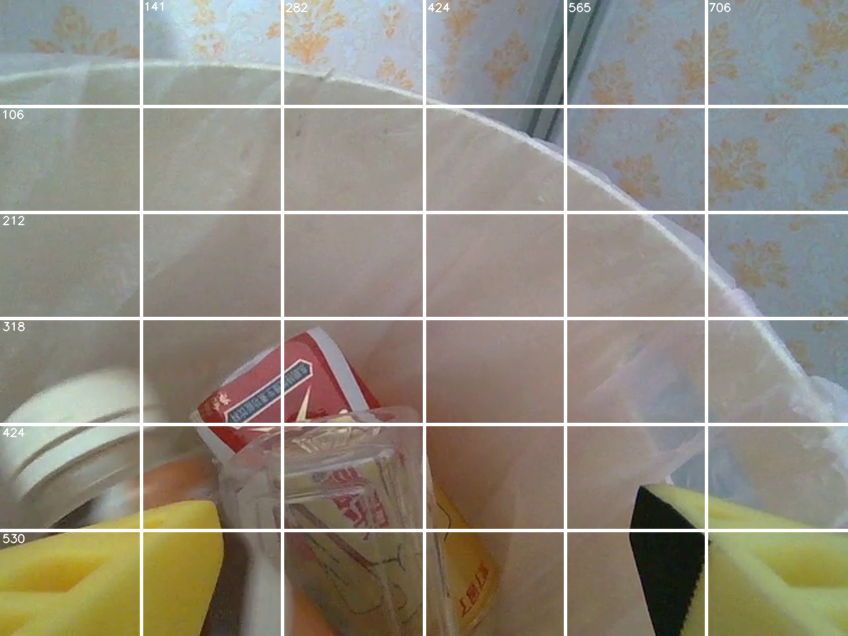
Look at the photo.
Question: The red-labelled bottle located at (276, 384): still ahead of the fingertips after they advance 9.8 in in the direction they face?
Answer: no

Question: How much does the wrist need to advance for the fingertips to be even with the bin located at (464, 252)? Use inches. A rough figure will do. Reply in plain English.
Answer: Roughly 5 in ahead of the tips.

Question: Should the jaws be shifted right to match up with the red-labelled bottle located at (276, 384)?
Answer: no

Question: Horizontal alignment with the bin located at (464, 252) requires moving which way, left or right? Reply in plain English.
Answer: Right, no doubt.

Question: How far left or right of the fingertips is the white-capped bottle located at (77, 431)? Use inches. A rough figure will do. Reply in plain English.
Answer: Should be 4 in to the left.

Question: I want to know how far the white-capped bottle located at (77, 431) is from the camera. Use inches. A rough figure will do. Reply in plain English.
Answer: Approximately 5 in.

